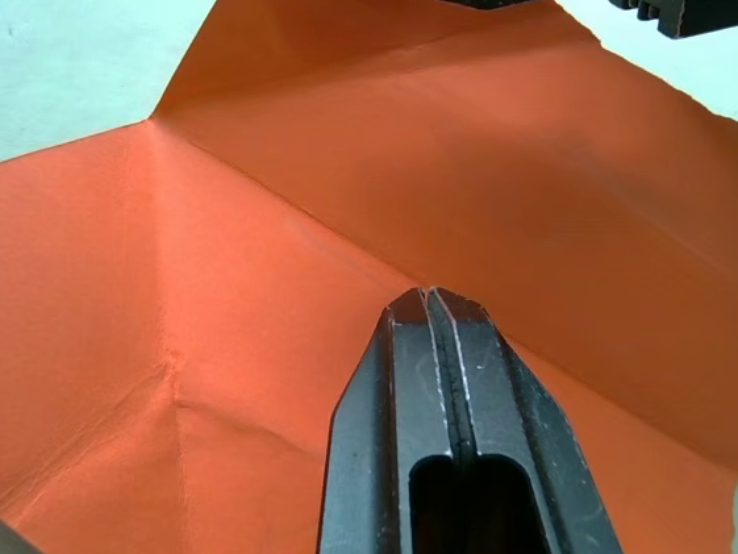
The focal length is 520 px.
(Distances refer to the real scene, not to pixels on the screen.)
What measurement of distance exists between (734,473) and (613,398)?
0.030 meters

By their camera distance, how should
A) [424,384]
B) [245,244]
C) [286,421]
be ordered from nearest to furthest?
[424,384] → [286,421] → [245,244]

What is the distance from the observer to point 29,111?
109 millimetres

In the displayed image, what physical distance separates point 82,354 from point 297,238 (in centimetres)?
4.6

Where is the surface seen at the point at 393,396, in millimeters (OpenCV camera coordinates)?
(3, 14, 61)

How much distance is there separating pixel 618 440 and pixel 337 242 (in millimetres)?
72

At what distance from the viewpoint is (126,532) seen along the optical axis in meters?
0.075

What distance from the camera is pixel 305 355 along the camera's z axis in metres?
0.097

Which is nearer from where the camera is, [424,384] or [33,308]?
[424,384]

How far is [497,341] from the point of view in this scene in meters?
0.070

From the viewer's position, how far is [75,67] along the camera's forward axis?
0.389 ft

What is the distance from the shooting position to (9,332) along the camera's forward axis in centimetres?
8.6

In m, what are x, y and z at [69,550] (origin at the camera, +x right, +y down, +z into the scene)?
(-0.041, 0.038, 0.072)

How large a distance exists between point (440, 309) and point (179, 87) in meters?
0.086

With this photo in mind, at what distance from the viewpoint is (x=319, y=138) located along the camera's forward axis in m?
0.122

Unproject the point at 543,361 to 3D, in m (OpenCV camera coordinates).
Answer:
(0.037, 0.018, 0.109)

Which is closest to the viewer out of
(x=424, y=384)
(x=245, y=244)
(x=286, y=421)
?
(x=424, y=384)

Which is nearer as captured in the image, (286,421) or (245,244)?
(286,421)

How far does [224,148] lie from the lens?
0.120 meters

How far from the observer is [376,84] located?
13.0 cm

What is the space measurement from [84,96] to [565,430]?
11.5 cm

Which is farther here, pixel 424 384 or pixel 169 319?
pixel 169 319

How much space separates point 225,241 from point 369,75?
5.7 centimetres
